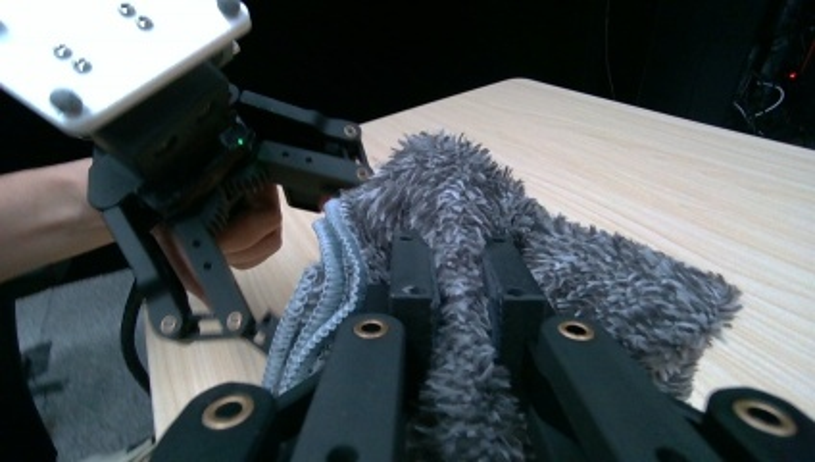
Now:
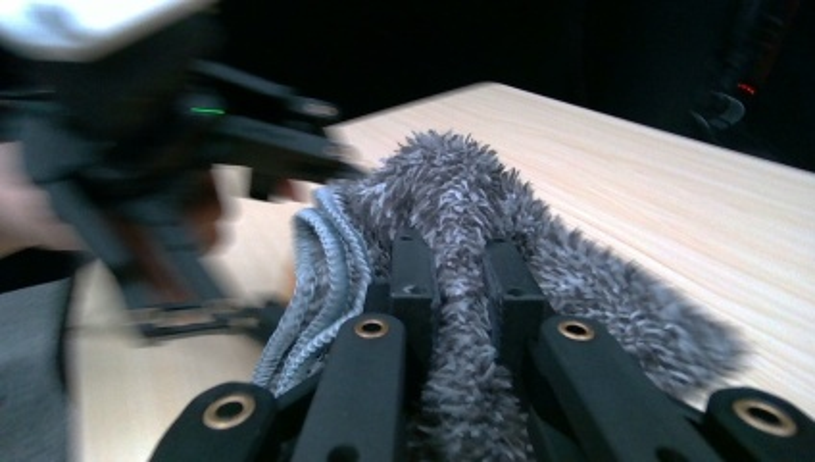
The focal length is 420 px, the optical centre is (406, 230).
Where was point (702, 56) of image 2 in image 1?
[737, 43]
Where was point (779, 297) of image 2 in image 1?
[788, 271]
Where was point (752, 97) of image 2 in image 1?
[791, 81]
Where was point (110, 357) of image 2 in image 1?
hidden
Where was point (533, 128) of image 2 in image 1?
[555, 119]
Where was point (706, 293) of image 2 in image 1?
[716, 268]
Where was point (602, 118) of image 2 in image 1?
[624, 108]
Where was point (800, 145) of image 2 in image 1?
out of view
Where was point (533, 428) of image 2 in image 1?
on the gripper
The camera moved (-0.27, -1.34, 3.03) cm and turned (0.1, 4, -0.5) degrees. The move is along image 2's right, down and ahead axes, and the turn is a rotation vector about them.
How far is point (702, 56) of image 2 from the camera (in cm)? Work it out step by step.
Match in image 1: (737, 43)
Lens distortion: small
Without the rotation = (737, 43) rotated by (-0.1, -4, 0.5) degrees = (693, 56)
Shift in x = 693 − 702 = -9 px, too small to triangulate
Depth ≈ 120.6 cm
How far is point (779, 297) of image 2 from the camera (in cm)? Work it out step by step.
Match in image 1: (788, 271)
Lens distortion: small
Without the rotation = (788, 271) rotated by (-0.1, -4, 0.5) degrees = (737, 272)
Shift in x = 737 − 779 = -42 px
Pixels from centre = 737 − 406 = 331 px
Depth = (focal length × move right − pixels from centre × move ahead) / shift = (420 × (-0.27) − 331 × 3.03) / (-42) = (-113.4 − 1002.93) / (-42) = -1116.33 / (-42) = 26.6 cm
